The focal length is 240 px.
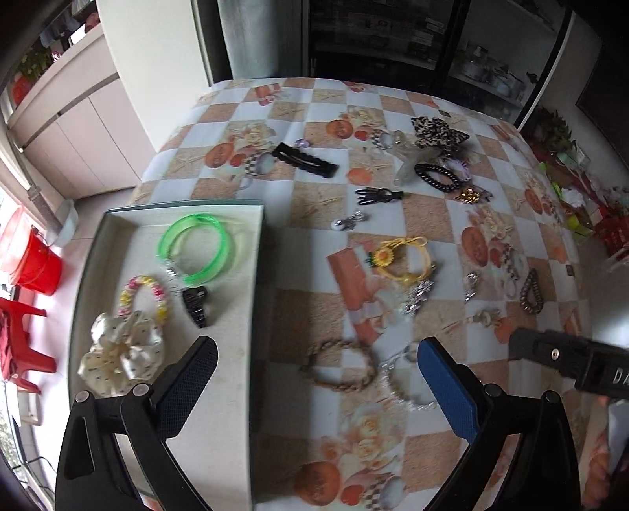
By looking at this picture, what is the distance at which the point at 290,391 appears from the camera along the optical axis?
184mm

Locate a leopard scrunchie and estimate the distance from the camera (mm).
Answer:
(436, 131), 280 mm

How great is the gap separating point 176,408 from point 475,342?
25.2 cm

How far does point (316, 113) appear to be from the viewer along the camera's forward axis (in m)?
0.331

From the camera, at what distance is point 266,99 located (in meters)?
0.347

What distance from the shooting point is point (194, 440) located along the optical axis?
0.154 metres

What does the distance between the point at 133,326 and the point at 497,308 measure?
366 mm

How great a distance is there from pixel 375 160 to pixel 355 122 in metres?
0.091

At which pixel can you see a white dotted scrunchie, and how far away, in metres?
(119, 358), 0.152 metres

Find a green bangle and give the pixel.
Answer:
(194, 248)

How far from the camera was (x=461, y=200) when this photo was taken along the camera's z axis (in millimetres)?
269

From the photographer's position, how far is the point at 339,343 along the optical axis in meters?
0.199

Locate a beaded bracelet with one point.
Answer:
(142,295)

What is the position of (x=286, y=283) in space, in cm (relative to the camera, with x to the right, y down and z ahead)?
(-2.8, 1.4, 22.1)

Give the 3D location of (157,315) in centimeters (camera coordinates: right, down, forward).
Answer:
(-15.3, 4.5, 19.2)

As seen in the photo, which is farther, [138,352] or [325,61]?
[325,61]

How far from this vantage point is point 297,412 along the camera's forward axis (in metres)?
0.177

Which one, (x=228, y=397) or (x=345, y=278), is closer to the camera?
(x=228, y=397)

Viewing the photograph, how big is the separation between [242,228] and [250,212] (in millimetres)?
21

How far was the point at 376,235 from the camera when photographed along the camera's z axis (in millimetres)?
243

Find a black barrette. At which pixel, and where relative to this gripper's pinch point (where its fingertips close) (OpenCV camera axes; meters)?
(305, 160), offset (-0.015, -0.167, 0.147)

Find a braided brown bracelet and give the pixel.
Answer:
[340,370]

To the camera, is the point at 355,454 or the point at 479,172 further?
the point at 479,172
